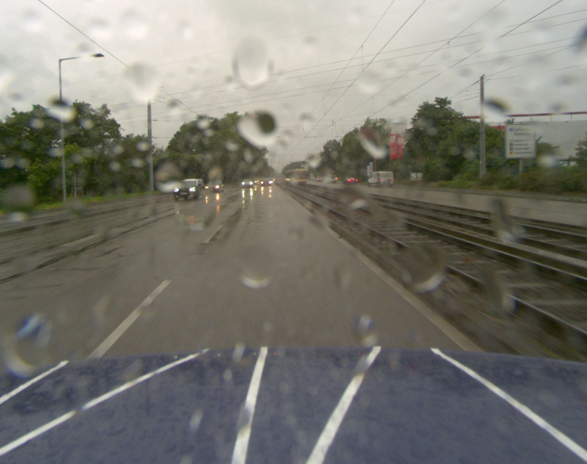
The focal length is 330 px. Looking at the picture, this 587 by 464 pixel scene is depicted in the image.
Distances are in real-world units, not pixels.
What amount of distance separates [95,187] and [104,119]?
6471 mm

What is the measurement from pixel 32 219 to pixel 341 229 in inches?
491

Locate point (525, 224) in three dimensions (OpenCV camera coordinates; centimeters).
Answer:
(739, -35, 1156)

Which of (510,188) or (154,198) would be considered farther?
(510,188)

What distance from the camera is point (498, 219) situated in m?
12.7

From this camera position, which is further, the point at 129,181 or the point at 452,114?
the point at 452,114

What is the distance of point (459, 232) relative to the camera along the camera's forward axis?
10.6 meters

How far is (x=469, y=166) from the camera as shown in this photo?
38.4 metres

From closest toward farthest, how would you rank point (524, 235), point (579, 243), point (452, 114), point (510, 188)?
point (579, 243), point (524, 235), point (510, 188), point (452, 114)

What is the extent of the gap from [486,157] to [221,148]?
47114mm

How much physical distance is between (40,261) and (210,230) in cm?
481

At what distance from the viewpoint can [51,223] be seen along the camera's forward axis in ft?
39.7

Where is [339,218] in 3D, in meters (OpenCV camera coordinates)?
(1.79, -0.64, 13.88)

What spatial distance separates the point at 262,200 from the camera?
2301 cm

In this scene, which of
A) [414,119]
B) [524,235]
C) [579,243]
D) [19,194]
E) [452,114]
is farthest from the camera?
[414,119]

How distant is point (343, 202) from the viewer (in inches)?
880

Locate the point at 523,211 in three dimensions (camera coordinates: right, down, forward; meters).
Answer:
(10.33, -1.06, 16.21)

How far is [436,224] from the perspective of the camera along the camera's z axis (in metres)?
12.1

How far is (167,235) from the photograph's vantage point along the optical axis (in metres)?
9.75

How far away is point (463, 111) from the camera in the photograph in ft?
184

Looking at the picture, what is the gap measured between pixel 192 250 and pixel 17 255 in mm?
4114

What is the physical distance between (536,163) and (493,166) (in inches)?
176

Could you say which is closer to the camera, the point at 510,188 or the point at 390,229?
the point at 390,229
